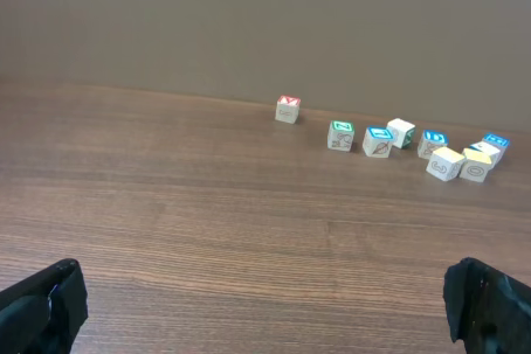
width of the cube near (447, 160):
3.9 centimetres
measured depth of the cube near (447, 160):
47.4 centimetres
